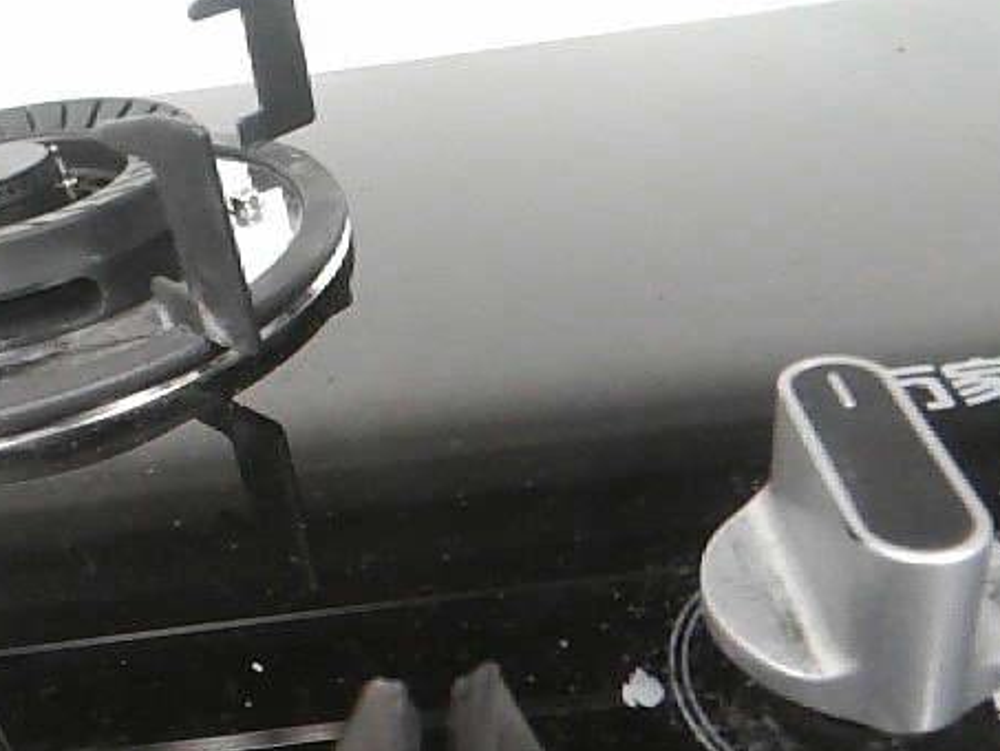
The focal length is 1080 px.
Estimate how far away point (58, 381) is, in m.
0.251
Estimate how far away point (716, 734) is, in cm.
15.6
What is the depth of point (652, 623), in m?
0.178
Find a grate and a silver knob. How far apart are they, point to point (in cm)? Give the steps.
Grate: pixel (204, 235), depth ≈ 23.7 cm
Silver knob: pixel (873, 551), depth ≈ 12.6 cm
Offset across the image ≈ 11.6 cm
Depth offset = 23.7 - 12.6 = 11.1 cm
Straight-line distance = sqrt(offset across the image^2 + depth offset^2) = sqrt(11.6^2 + 11.1^2) = 16.1 cm
